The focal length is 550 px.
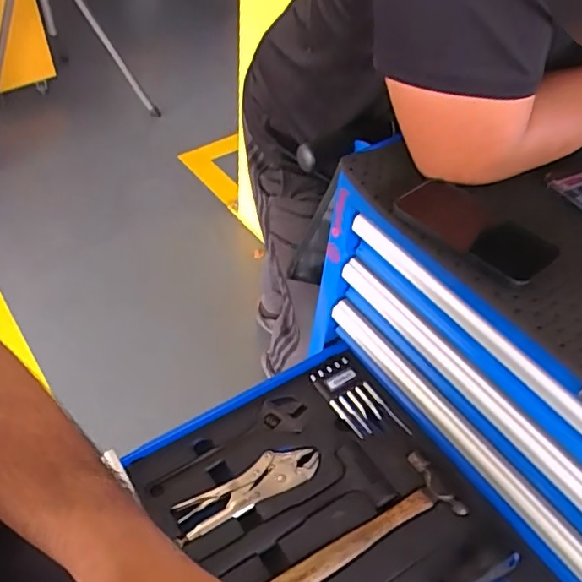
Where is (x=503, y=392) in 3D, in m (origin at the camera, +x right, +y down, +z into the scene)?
(0.219, 0.109, 0.614)

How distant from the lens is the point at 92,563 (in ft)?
0.852

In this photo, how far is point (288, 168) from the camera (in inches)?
36.66

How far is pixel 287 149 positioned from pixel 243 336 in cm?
118.6

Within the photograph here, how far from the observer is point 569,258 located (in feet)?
1.865

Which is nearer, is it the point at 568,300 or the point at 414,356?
the point at 568,300

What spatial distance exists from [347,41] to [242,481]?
54.4 cm

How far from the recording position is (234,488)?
2.308 ft

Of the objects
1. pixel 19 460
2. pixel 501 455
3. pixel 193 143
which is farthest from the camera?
pixel 193 143

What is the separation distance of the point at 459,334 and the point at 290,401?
0.899 feet

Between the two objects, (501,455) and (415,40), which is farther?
(501,455)

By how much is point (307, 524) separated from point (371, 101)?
0.508 meters

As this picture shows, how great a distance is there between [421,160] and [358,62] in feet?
0.446

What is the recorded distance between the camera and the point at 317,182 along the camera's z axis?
929mm

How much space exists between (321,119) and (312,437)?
43.2 cm

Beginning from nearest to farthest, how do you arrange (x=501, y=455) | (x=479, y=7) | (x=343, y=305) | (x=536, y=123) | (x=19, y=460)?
(x=19, y=460) → (x=479, y=7) → (x=536, y=123) → (x=501, y=455) → (x=343, y=305)

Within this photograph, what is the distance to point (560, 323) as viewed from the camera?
0.514 metres

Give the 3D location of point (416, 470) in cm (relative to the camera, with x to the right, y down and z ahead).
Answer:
(16.1, 23.8, 74.5)

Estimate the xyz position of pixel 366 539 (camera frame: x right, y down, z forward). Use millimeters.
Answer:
(88, 302, 674)

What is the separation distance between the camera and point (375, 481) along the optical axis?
0.722 meters

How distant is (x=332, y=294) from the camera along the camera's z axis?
78.5cm

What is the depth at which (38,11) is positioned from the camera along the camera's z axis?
2.416 m

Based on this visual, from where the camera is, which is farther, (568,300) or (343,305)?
(343,305)
